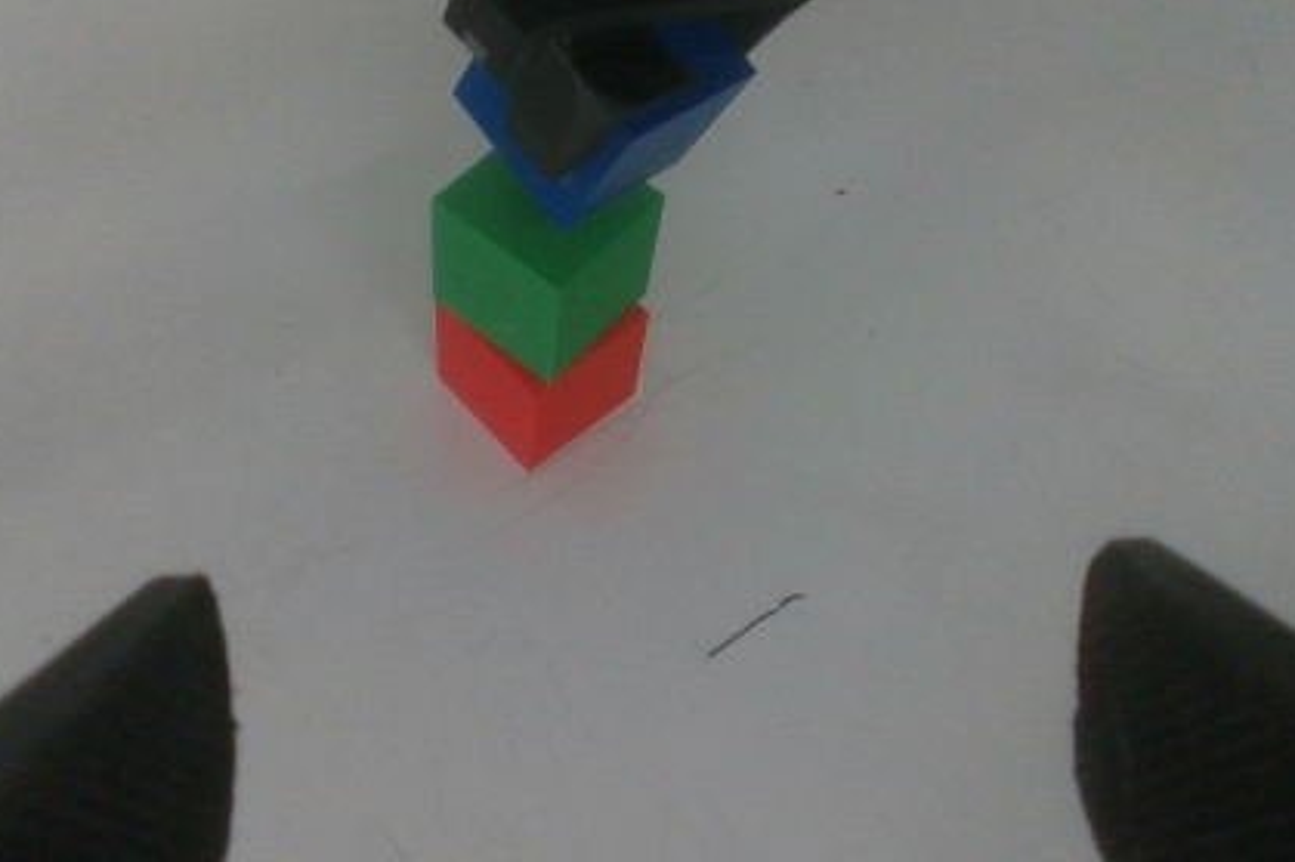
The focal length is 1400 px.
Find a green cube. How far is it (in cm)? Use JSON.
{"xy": [542, 285], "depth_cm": 40.5}
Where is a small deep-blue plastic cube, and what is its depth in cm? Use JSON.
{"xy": [644, 146], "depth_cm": 35.4}
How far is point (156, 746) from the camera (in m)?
0.100
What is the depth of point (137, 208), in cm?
54.8
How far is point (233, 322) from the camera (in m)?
0.518
